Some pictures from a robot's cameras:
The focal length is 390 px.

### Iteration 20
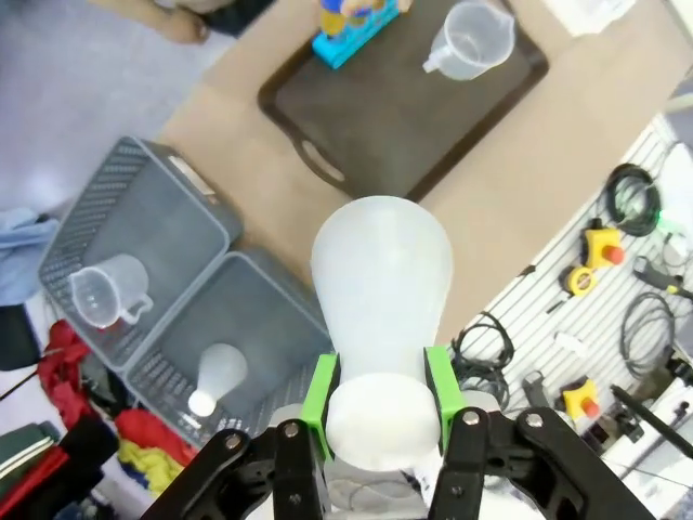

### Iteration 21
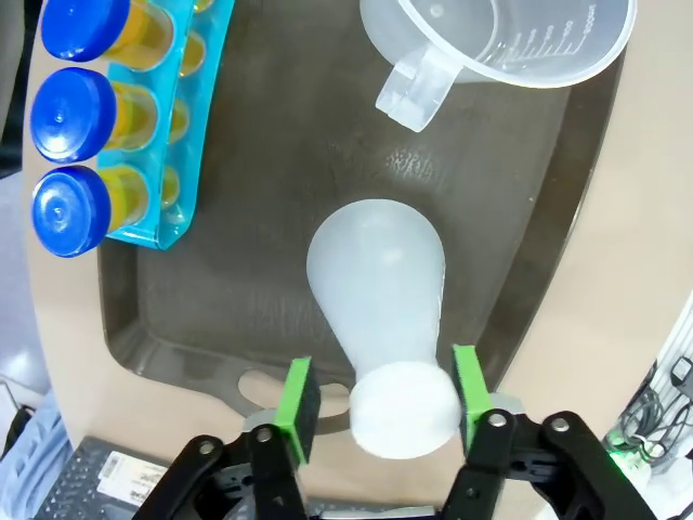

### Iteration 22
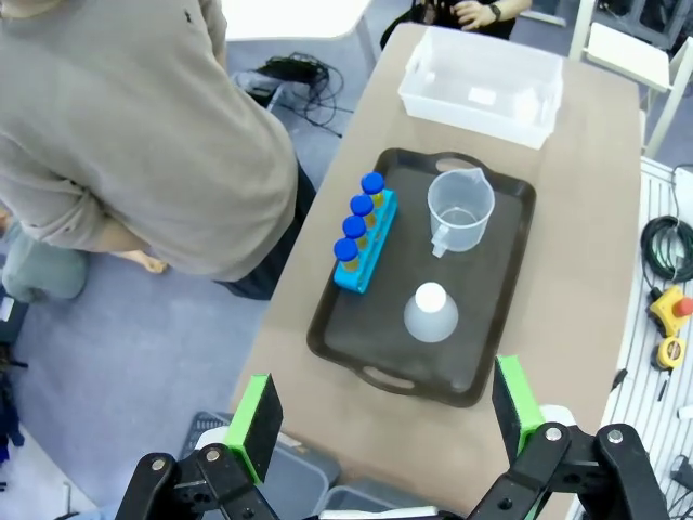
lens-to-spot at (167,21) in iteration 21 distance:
0.13 meters.
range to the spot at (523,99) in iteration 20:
0.56 meters.
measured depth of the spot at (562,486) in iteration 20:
0.08 meters.
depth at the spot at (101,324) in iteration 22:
1.87 meters.
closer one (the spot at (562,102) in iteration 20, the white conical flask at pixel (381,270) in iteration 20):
The white conical flask at pixel (381,270) in iteration 20.
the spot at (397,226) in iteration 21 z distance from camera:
0.20 meters.
